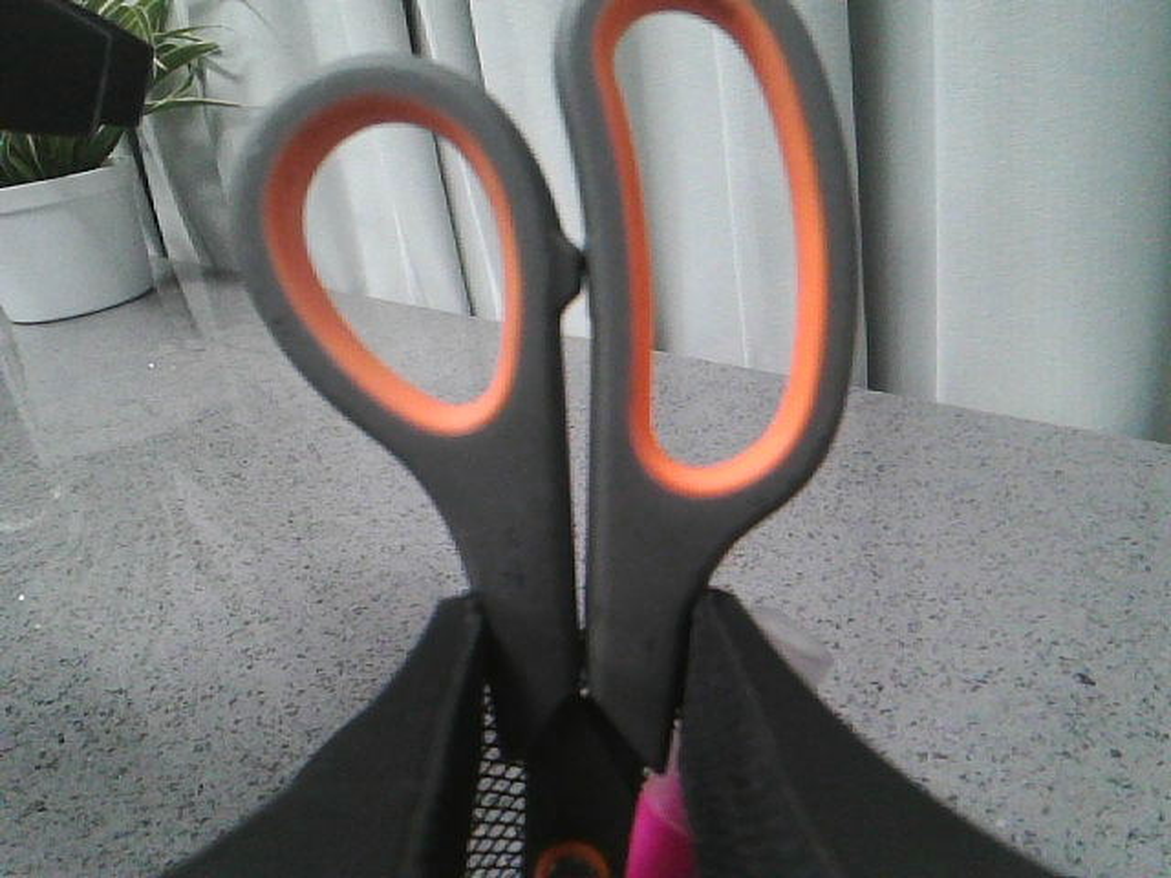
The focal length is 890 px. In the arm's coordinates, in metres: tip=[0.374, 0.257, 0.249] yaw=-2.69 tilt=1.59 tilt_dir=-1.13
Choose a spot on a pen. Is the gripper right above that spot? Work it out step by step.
Pen: at (663, 833)
Going straight down, the gripper lands at: (597, 663)
Offset right in the image ≈ 0.005 m
Offset up in the image ≈ 0.003 m
Image right, in the arm's axes = (cos(yaw), sin(yaw)) = (cos(-2.69), sin(-2.69)) = (-0.900, -0.436)
Image up, in the arm's axes = (-sin(yaw), cos(yaw)) = (0.436, -0.900)
Move = offset right × image right + offset up × image up = 0.005 × (-0.900, -0.436) + 0.003 × (0.436, -0.900) = (-0.003, -0.005) m
New position = tip + move = (0.374, 0.257) + (-0.003, -0.005) = (0.371, 0.252) m
Length of the move = √((-0.003)² + (-0.005)²) = 0.006 m
Lined up (within 0.02 m)? 0.006 < 0.02, so yes
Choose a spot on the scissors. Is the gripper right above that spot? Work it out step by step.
Scissors: at (551, 514)
Going straight down, the gripper lands at: (597, 663)
Offset right in the image ≈ -0.001 m
Offset up in the image ≈ -0.011 m, after correcting for the viewing angle (in raw pixels, the point is above the landing spot)
Image right, in the arm's axes = (cos(yaw), sin(yaw)) = (cos(-2.69), sin(-2.69)) = (-0.900, -0.436)
Image up, in the arm's axes = (-sin(yaw), cos(yaw)) = (0.436, -0.900)
Move = offset right × image right + offset up × image up = -0.001 × (-0.900, -0.436) + (-0.011) × (0.436, -0.900) = (-0.004, 0.010) m
New position = tip + move = (0.374, 0.257) + (-0.004, 0.010) = (0.370, 0.267) m
Length of the move = √((-0.004)² + 0.010²) = 0.011 m
Lined up (within 0.02 m)? 0.011 < 0.02, so yes
